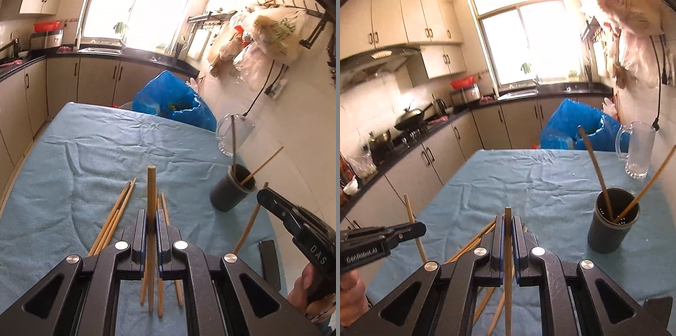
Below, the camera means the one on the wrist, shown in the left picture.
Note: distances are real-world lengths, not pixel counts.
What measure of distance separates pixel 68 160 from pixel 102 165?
8.0 centimetres

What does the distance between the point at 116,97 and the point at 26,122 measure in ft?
2.894

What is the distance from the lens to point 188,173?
42.7cm

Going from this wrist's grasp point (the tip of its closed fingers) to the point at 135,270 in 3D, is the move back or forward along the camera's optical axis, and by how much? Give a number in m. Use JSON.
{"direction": "back", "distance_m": 0.065}

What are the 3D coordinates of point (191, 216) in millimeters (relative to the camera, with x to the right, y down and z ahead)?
(54, 106, 337)

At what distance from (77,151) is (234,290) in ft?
1.298

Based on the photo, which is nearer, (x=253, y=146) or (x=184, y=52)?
(x=253, y=146)

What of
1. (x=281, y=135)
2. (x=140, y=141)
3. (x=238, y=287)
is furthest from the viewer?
(x=281, y=135)

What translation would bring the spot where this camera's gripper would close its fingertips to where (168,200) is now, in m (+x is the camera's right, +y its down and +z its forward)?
(0.017, 0.033, 0.215)

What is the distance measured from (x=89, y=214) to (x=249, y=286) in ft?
0.896

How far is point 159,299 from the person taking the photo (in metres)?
0.191

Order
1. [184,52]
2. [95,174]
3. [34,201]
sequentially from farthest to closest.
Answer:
[184,52] > [95,174] > [34,201]

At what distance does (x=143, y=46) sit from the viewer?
1475 millimetres

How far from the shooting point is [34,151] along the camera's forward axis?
285 mm

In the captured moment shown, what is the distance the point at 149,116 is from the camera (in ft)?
1.855

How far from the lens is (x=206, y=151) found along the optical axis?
540 mm

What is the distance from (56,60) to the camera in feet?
2.982

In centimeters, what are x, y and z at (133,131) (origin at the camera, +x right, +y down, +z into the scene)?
(-10.5, -11.4, 47.1)

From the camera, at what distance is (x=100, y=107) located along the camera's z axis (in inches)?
19.86

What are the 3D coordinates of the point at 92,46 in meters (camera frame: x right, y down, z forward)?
(-0.802, -1.416, 1.261)

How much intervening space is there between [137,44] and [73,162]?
1.853 meters

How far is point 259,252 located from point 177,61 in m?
1.911

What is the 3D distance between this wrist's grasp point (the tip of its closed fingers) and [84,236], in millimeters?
175

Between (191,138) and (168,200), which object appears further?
(191,138)

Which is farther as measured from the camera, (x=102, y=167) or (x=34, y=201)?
(x=102, y=167)

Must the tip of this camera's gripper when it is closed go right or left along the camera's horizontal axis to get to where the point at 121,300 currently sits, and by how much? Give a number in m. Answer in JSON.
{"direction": "left", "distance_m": 0.052}

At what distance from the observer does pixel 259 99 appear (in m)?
0.645
